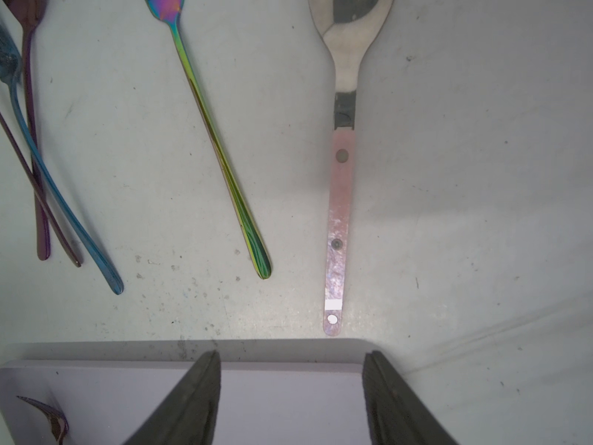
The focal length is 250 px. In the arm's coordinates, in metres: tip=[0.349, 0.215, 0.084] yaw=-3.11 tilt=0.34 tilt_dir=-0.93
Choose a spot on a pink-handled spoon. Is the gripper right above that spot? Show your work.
Pink-handled spoon: at (338, 230)
Going straight down, the gripper lands at: (318, 286)
Offset right in the picture ≈ 0.012 m
Offset up in the picture ≈ 0.036 m
Picture right, in the arm's axes = (cos(yaw), sin(yaw)) = (cos(-3.11), sin(-3.11)) = (-1.000, -0.032)
Picture up, in the arm's axes = (-sin(yaw), cos(yaw)) = (0.032, -1.000)
Move = offset right × picture right + offset up × picture up = 0.012 × (-1.000, -0.032) + 0.036 × (0.032, -1.000) = (-0.011, -0.036) m
New position = tip + move = (0.349, 0.215) + (-0.011, -0.036) = (0.338, 0.179) m
Distance to move = √((-0.011)² + (-0.036)²) = 0.038 m
Lined up (within 0.02 m)? 0.038 ≥ 0.02, so no
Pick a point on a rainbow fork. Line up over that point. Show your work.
Rainbow fork: at (223, 161)
Going straight down, the gripper lands at: (318, 286)
Offset right in the picture ≈ -0.061 m
Offset up in the picture ≈ 0.073 m
Picture right, in the arm's axes = (cos(yaw), sin(yaw)) = (cos(-3.11), sin(-3.11)) = (-1.000, -0.032)
Picture up, in the arm's axes = (-sin(yaw), cos(yaw)) = (0.032, -1.000)
Move = offset right × picture right + offset up × picture up = -0.061 × (-1.000, -0.032) + 0.073 × (0.032, -1.000) = (0.063, -0.071) m
New position = tip + move = (0.349, 0.215) + (0.063, -0.071) = (0.412, 0.144) m
Distance to move = √(0.063² + (-0.071)²) = 0.095 m
Lined up already (within 0.02 m)? 0.095 ≥ 0.02, so no
